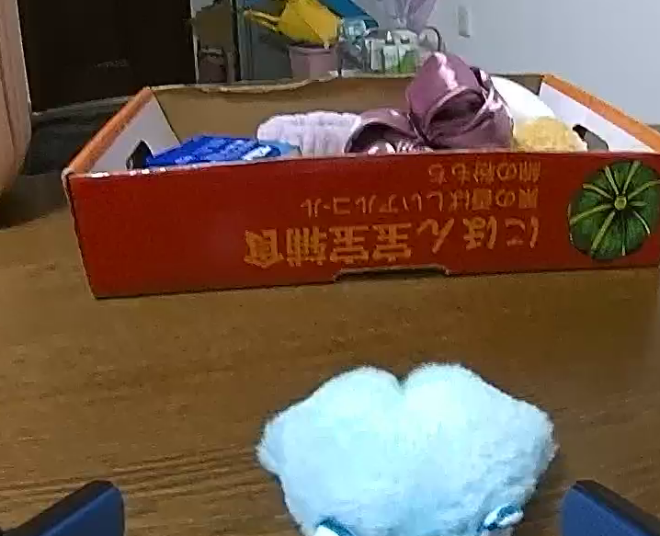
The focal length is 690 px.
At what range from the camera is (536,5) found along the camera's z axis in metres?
1.43

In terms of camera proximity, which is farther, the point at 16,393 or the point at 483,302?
the point at 483,302

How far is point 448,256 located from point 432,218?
0.078ft

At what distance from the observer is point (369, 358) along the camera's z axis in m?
0.30

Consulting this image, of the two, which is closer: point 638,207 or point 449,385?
point 449,385

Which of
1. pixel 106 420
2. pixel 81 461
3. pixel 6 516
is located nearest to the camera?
pixel 6 516

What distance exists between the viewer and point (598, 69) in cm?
123.3

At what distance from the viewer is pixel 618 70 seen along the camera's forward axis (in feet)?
3.84

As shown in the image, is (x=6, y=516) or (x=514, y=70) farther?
(x=514, y=70)

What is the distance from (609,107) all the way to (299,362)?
280 mm

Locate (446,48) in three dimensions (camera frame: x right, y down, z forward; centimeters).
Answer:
(35.0, -67.3, 200.8)

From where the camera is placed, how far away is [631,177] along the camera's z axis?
34.0 cm

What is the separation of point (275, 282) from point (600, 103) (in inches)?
10.20

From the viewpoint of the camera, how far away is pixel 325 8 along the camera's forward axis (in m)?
2.49

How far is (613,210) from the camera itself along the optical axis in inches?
13.69

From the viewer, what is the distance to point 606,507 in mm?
116

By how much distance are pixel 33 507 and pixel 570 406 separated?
0.21 metres

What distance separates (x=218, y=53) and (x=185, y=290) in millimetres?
4028

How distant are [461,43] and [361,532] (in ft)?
6.20

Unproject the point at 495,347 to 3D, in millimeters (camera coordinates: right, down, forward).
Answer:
(74, 35, 302)

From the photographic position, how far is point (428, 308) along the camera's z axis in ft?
1.09

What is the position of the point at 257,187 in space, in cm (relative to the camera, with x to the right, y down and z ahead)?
(-3.5, -3.9, 33.1)

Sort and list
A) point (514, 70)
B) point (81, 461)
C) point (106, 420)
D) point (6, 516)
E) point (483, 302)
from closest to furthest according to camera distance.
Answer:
point (6, 516) → point (81, 461) → point (106, 420) → point (483, 302) → point (514, 70)
